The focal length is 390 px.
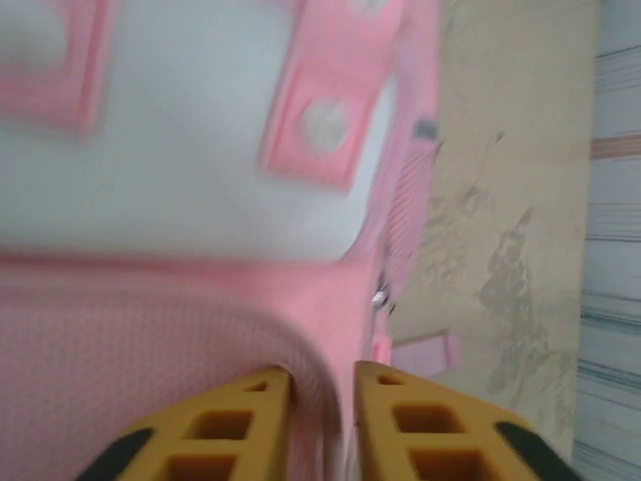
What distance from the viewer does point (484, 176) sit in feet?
1.018

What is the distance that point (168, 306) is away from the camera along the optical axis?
0.249 feet

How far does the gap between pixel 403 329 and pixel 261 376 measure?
19.1 cm

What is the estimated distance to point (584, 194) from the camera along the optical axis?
0.454 meters

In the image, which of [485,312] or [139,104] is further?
[485,312]

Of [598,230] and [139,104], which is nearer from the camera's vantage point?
[139,104]

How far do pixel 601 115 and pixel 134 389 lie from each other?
62.1cm

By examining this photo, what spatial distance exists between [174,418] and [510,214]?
341 mm

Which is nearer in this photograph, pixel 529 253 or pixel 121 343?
pixel 121 343

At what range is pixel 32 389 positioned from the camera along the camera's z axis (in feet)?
0.218

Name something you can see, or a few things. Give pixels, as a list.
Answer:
- bag (200, 200)

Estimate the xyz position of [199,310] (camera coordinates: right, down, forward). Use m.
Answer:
(-0.023, 0.014, 0.077)

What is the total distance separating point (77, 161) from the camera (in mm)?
61

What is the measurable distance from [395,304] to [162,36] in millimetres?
217

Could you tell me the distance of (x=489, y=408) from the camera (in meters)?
0.069

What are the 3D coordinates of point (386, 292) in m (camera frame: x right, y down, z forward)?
(0.043, 0.034, 0.243)

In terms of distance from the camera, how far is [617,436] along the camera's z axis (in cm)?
50.2

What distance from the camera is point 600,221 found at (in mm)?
509
